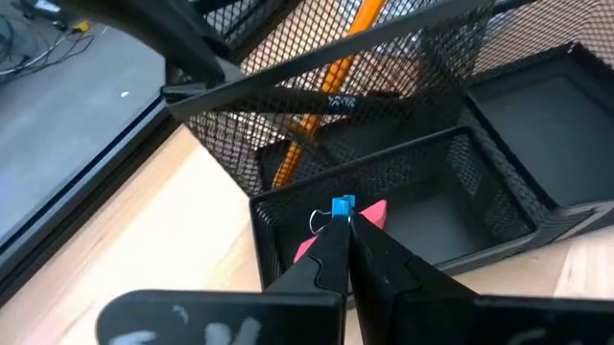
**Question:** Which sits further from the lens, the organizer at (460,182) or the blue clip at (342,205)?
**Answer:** organizer

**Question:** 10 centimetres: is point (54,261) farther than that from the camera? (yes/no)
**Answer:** Yes.

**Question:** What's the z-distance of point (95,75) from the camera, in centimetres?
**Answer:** 183.9

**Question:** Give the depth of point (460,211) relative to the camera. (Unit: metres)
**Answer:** 0.153

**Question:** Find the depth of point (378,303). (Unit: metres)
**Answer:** 0.068

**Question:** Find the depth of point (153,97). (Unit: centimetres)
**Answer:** 22.3

